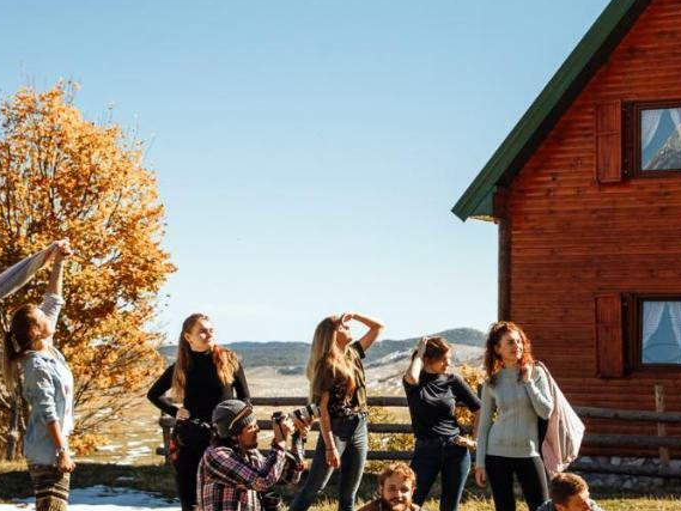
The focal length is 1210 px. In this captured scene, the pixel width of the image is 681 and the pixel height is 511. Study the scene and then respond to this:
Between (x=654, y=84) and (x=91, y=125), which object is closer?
(x=654, y=84)

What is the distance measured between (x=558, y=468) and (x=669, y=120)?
10.8m

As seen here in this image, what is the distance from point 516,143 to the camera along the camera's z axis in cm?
1992

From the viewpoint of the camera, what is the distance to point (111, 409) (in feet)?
107

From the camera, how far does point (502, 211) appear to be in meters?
20.5

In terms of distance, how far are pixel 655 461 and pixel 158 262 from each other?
15.1 m

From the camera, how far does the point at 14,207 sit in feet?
97.3

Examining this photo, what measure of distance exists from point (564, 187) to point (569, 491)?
12697mm

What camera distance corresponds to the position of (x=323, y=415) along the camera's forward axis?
33.3ft

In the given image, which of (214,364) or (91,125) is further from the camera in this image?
(91,125)

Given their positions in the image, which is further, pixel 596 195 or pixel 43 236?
pixel 43 236

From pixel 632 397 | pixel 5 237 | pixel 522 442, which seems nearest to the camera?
pixel 522 442

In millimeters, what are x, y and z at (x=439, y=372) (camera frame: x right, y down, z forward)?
(873, 1026, 10606)

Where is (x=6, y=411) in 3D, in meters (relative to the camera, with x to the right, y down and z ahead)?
(-8.05, 3.77, 30.33)

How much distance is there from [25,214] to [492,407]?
21663mm

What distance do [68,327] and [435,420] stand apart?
66.9 ft

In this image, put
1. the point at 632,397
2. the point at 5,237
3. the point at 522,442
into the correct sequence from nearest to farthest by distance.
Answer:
the point at 522,442 < the point at 632,397 < the point at 5,237

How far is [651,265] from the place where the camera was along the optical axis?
19230 mm

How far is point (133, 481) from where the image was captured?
18.4 m

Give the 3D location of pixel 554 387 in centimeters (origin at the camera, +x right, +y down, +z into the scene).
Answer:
(178, 110, 1000)

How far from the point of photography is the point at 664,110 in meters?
19.4

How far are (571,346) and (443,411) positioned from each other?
9885 millimetres

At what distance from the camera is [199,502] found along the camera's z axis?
363 inches
